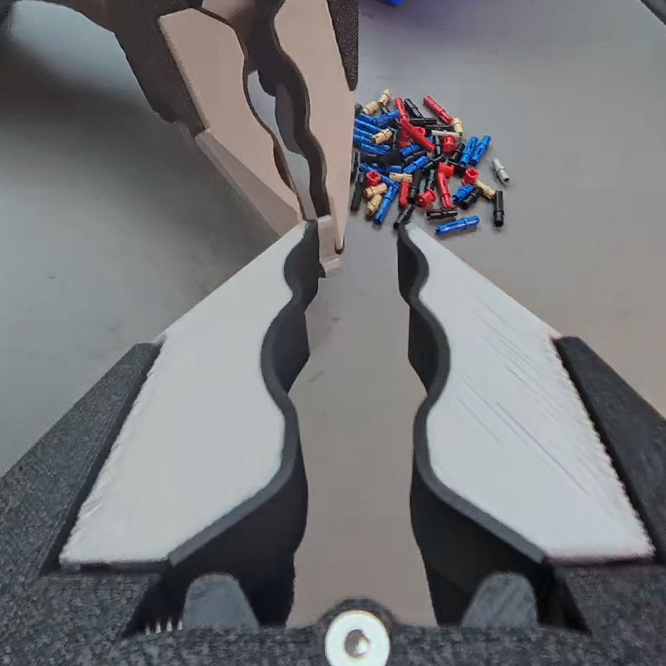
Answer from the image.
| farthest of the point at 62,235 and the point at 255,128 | the point at 62,235 |
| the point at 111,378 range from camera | 90 mm |
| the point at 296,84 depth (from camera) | 213 mm |
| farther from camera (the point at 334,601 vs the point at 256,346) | the point at 334,601 |
